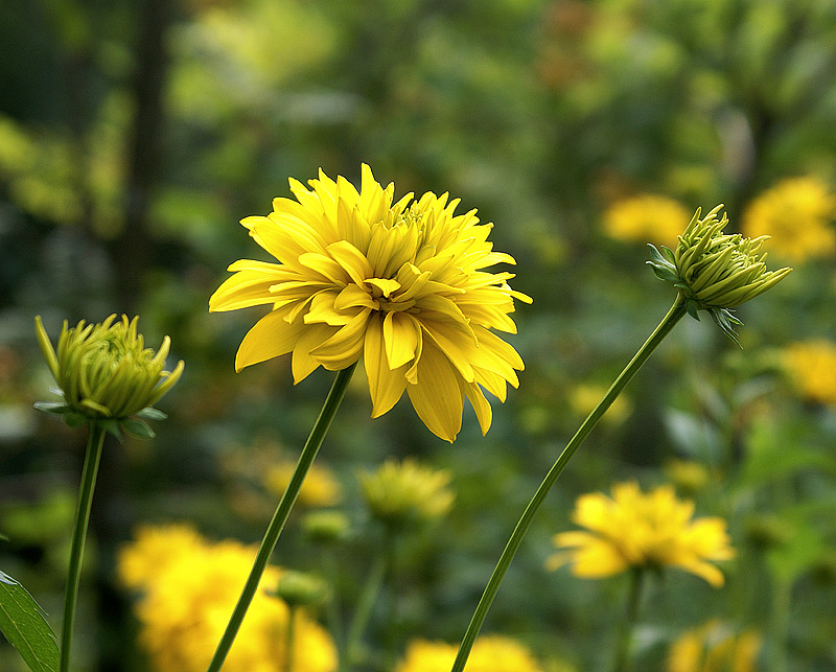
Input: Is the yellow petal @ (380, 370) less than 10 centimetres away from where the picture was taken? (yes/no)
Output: No
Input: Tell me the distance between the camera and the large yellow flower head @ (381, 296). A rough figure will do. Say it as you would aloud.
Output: Twenty-six centimetres
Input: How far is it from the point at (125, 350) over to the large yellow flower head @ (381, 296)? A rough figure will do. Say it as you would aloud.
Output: Six centimetres
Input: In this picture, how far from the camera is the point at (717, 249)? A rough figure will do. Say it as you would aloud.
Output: Twenty-four centimetres
